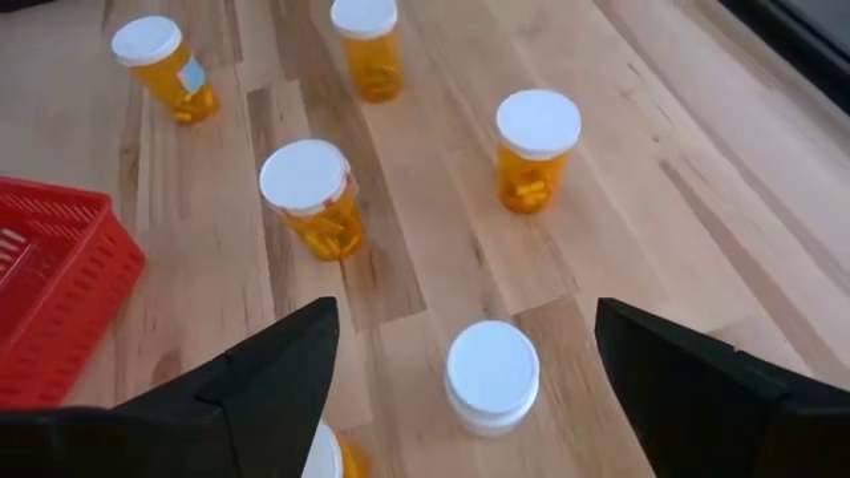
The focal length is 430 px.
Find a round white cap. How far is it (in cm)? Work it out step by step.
Pixel: (146, 40)
Edges: (117, 55), (177, 25)
Size in the image = √((177 - 117)² + (55 - 25)²) = 67 px
Actual size ≈ 4.4 cm
Depth = focal length × actual size / size in the image = 430 × 4.4 / 67 = 28.2 cm
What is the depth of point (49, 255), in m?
0.286
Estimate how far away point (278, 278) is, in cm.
26.9
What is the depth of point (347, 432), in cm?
22.2
